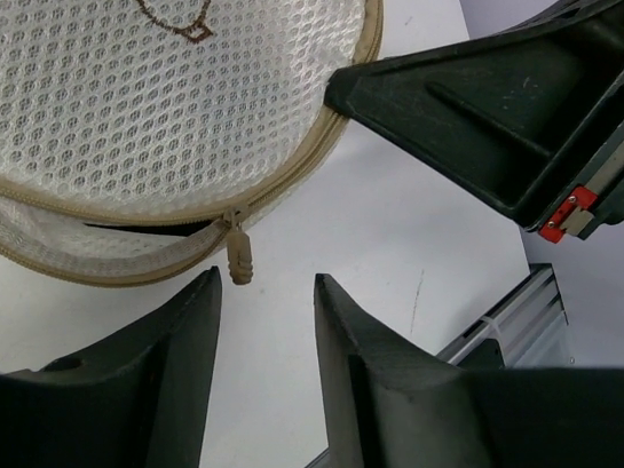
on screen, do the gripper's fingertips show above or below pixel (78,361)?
The gripper's fingertips appear above pixel (78,361) in the photo.
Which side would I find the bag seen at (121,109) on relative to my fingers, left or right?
I'm going with left.
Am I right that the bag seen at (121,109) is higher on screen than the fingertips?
Yes.
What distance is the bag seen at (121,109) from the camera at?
Its depth is about 0.12 m.
